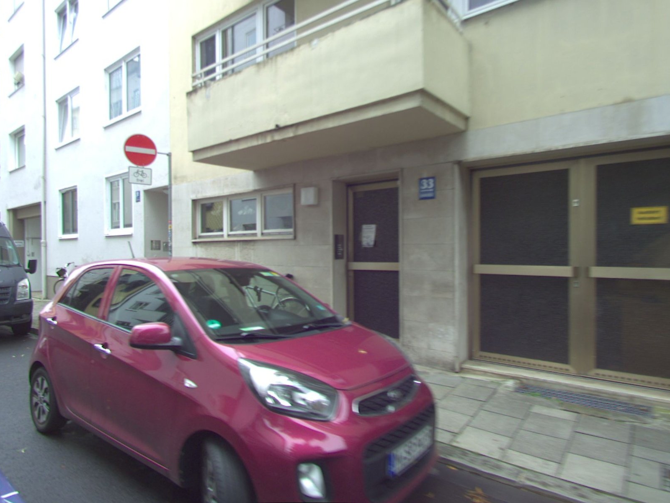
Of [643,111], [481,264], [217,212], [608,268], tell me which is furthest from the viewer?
[217,212]

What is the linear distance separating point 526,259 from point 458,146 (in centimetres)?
140

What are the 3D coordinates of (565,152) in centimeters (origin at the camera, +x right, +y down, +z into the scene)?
(231, -97, 438)

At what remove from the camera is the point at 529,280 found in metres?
4.57

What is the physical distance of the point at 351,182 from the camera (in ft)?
19.5

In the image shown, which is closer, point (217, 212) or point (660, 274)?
point (660, 274)

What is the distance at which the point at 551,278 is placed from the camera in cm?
445

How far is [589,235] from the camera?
428cm

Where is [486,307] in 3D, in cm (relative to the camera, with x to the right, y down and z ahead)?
(170, 61, 484)

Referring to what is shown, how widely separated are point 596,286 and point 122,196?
38.8 ft

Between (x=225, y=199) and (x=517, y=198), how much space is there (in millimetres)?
4679

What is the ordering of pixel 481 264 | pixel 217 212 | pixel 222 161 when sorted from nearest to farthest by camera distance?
pixel 481 264
pixel 222 161
pixel 217 212

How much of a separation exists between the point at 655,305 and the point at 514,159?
187cm

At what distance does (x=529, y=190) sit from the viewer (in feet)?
15.1

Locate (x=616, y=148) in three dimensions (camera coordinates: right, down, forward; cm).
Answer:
(266, -95, 415)

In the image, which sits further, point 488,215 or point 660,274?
point 488,215

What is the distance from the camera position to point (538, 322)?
4.56 meters

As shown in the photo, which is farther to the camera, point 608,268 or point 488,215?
point 488,215

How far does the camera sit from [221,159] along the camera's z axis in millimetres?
5770

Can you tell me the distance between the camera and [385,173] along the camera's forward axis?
18.1ft

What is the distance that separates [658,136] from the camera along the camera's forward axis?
156 inches

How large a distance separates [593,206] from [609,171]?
0.34m

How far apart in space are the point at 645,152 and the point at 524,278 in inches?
60.5
